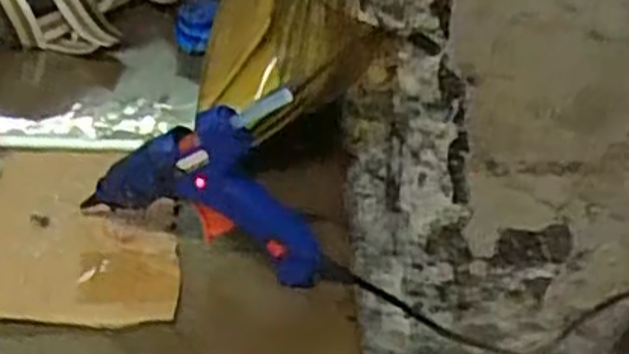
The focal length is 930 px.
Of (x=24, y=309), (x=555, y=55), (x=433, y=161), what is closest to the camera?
(x=24, y=309)

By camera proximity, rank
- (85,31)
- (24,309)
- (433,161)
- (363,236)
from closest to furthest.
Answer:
(24,309), (433,161), (363,236), (85,31)

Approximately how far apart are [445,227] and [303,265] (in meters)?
0.129

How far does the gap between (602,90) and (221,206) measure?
230 mm

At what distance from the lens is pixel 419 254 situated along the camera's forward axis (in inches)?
24.54

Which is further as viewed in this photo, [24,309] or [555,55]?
[555,55]

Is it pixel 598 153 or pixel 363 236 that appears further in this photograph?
pixel 363 236

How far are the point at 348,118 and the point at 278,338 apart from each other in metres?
0.210

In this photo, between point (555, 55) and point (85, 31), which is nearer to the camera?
point (555, 55)

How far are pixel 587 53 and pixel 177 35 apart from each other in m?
0.361

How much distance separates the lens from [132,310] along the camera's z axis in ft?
1.621

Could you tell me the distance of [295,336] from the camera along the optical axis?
49.5cm

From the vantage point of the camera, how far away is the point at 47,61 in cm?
76.7

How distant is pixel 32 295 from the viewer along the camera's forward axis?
1.618ft

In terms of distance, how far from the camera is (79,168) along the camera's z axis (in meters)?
0.595

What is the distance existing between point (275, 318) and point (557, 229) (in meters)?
0.207

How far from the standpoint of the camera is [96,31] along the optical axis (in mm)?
774

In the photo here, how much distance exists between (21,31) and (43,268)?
31.7cm

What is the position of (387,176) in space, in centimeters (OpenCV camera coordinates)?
(5.1, 0.0, 65.6)

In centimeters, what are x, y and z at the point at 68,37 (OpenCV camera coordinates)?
(-20.8, -11.9, 77.2)

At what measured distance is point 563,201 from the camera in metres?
0.595

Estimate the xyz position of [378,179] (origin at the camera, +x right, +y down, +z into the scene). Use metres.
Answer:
(0.045, 0.002, 0.661)

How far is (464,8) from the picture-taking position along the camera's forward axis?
0.520 meters
